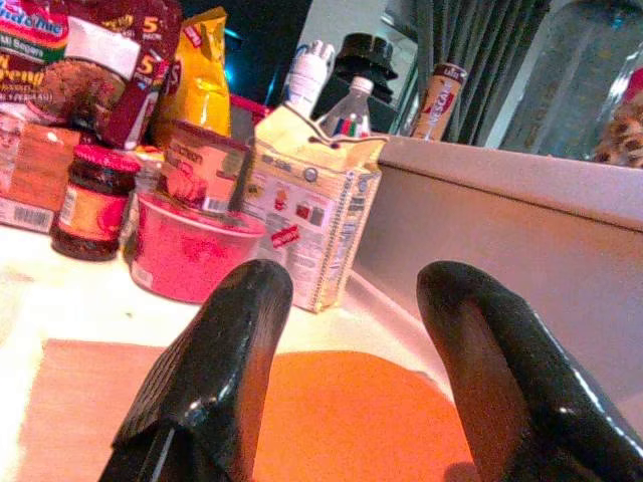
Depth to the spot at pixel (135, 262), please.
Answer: 14.8 inches.
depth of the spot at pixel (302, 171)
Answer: 16.9 inches.
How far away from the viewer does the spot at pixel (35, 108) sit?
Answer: 15.0 inches.
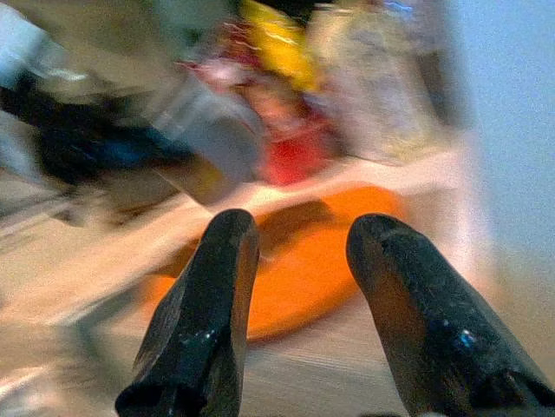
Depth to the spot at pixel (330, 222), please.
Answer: 10.9 inches.
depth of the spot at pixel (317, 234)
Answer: 10.6 inches.
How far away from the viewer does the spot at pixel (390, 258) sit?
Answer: 2.9 inches.
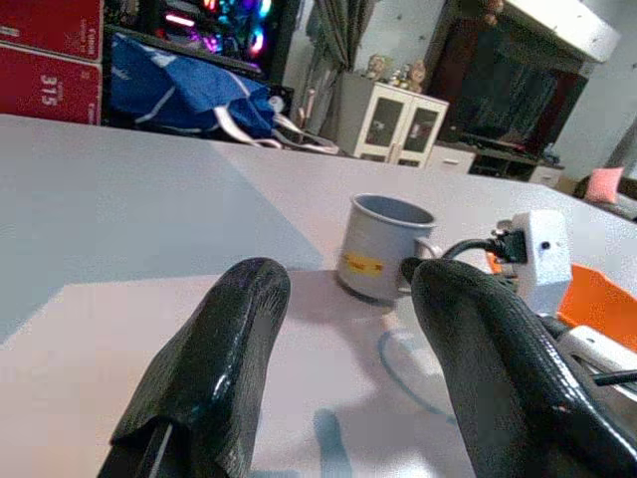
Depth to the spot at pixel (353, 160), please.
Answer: 36.1 inches.
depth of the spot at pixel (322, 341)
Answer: 12.0 inches.
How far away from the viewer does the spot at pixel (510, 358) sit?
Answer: 2.5 inches.
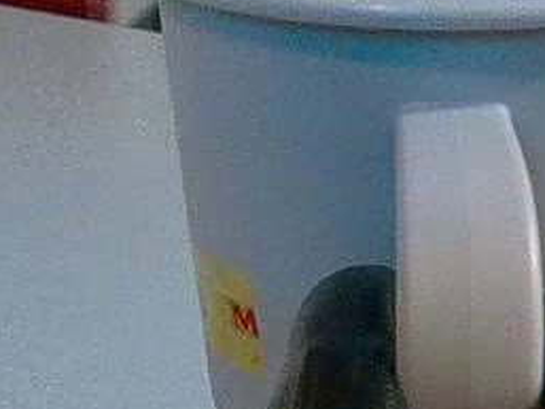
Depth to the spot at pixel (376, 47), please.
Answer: 3.6 inches.
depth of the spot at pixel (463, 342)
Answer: 2.7 inches.
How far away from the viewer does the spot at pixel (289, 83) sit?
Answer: 3.9 inches.
